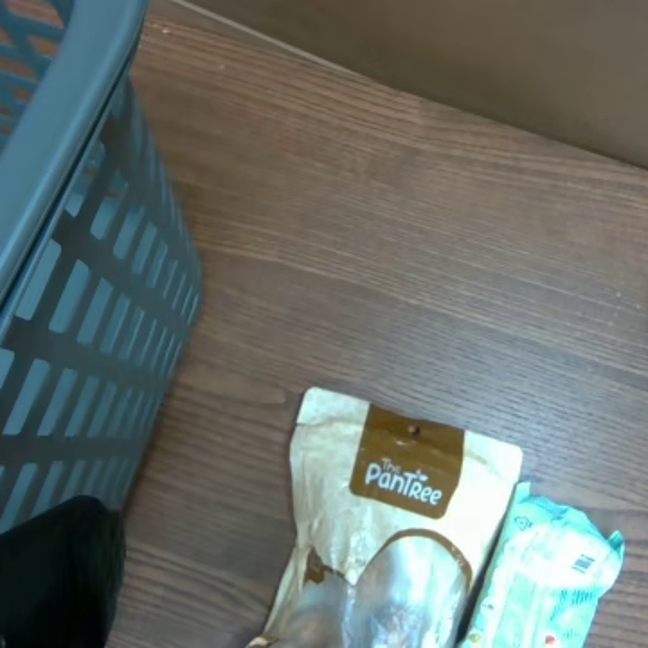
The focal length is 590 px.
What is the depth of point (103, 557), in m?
0.094
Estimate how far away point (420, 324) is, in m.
0.426
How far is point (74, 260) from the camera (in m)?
0.205
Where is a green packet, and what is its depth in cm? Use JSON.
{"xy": [557, 564], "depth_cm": 37.4}
